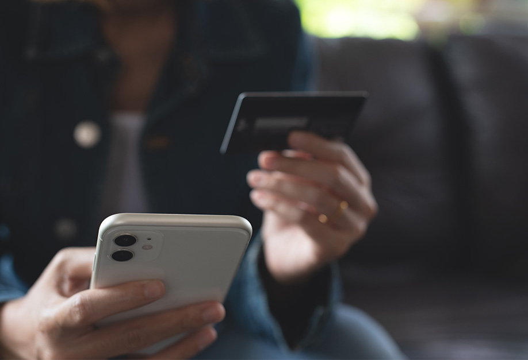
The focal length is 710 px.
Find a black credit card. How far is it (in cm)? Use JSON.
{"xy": [289, 116], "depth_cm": 42.4}
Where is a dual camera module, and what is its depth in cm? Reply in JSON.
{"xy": [124, 244], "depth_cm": 34.0}
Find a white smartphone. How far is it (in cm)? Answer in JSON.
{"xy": [170, 257], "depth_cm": 35.8}
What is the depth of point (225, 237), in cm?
35.0
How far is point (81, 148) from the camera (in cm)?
50.0
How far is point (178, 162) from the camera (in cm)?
52.2
